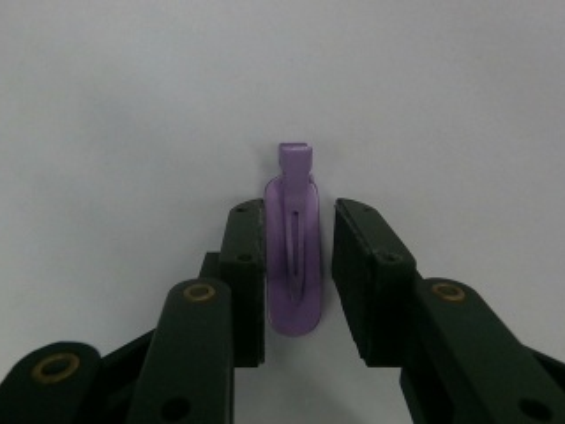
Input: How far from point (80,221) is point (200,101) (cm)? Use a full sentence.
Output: distance from point (200,101) to point (80,221) is roughly 5.0 cm
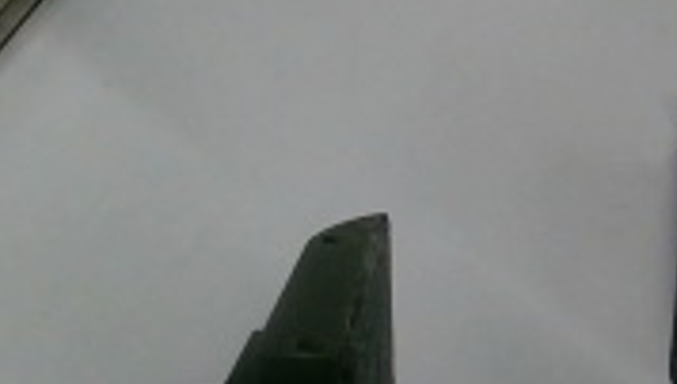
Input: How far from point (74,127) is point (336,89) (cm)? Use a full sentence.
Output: distance from point (336,89) to point (74,127) is roughly 6.1 cm
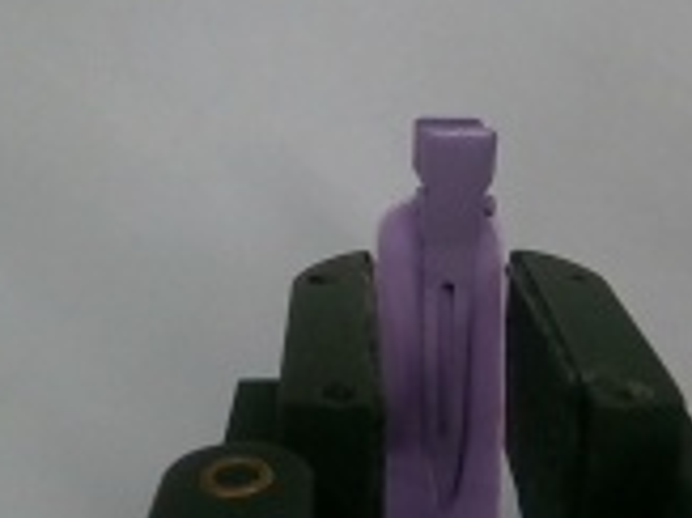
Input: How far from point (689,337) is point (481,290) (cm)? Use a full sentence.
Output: distance from point (481,290) to point (689,337) is roughly 6.7 cm
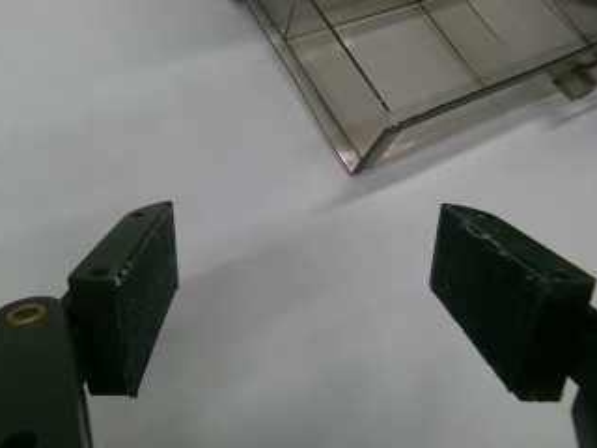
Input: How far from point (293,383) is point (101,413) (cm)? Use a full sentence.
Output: distance from point (101,413) to point (293,383) is roughly 5.5 cm
